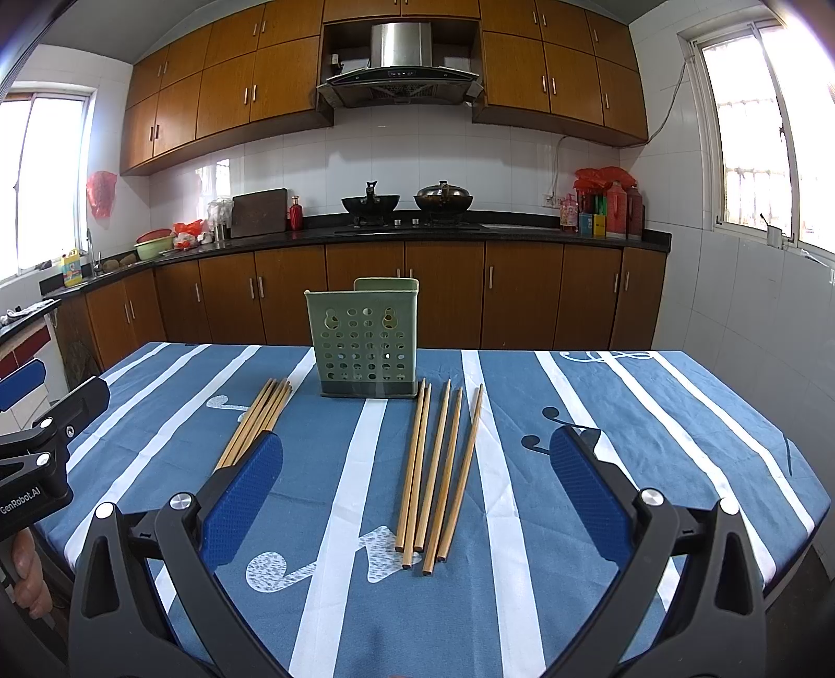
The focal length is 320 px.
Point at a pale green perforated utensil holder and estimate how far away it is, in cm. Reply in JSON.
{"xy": [364, 333], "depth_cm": 37.6}
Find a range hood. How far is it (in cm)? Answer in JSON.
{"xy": [401, 74], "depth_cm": 121.9}
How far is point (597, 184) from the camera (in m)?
1.620
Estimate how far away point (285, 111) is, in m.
1.322
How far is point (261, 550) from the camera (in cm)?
19.1
